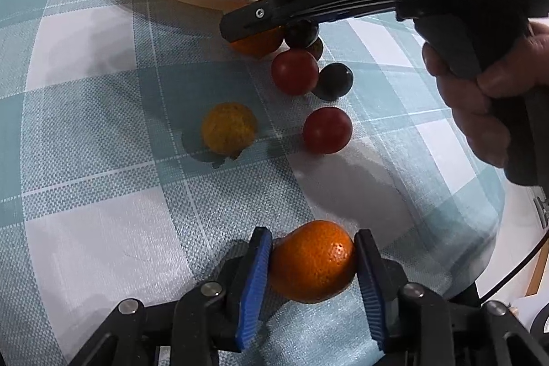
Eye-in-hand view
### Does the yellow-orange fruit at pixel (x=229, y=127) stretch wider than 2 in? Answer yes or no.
No

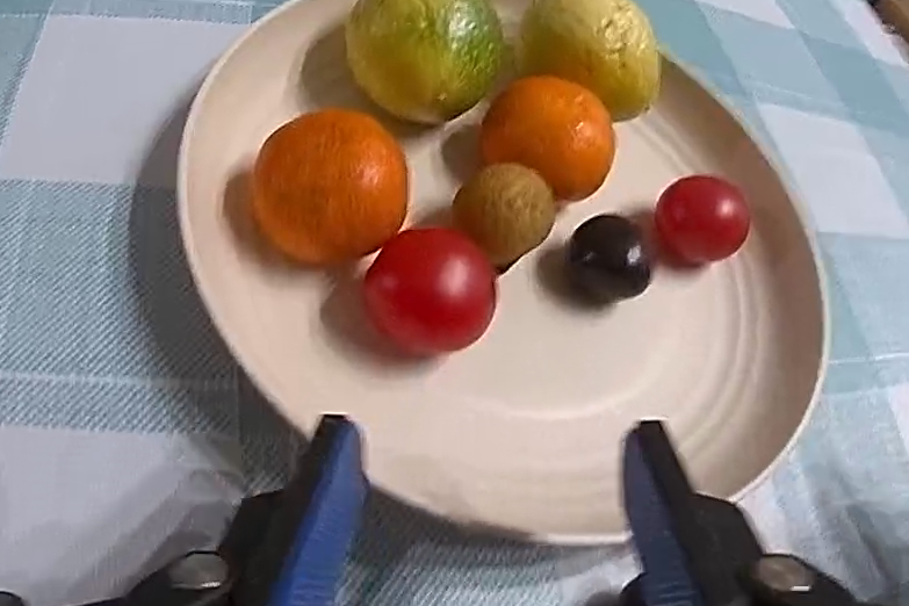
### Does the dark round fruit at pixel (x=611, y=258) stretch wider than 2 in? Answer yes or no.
No

